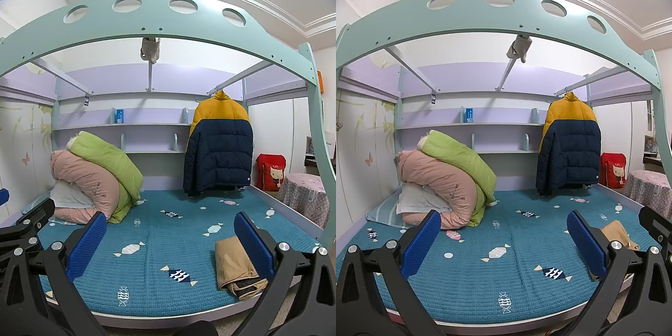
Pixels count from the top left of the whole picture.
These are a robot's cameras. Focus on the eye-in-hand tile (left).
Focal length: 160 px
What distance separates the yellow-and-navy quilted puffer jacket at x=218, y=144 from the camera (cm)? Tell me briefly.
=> 118.3 centimetres from the camera.
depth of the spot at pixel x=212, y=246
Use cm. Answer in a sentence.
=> It's about 74.2 centimetres away.
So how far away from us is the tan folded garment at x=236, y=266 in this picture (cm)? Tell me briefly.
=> Approximately 48.8 centimetres.
